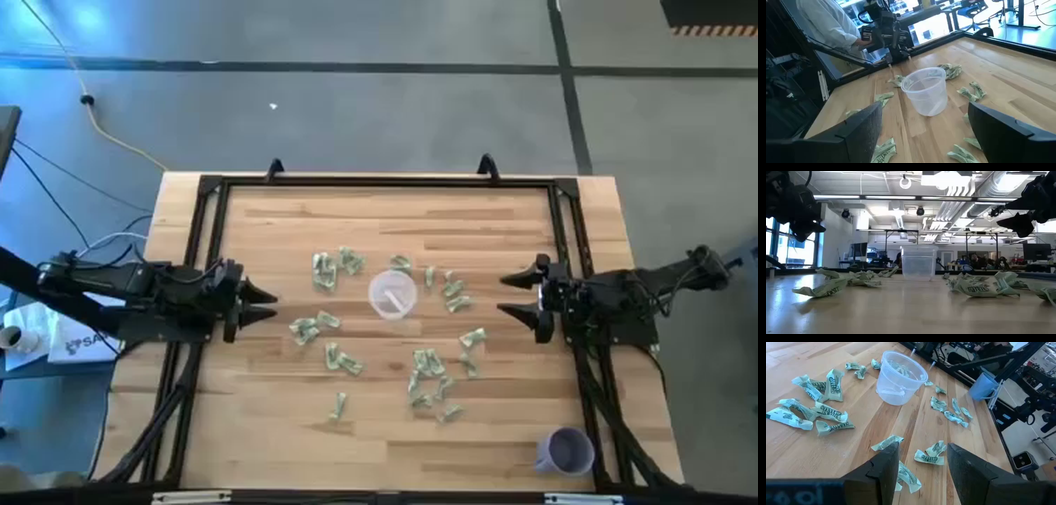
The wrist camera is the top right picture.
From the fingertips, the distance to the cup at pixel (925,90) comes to 0.184 m.
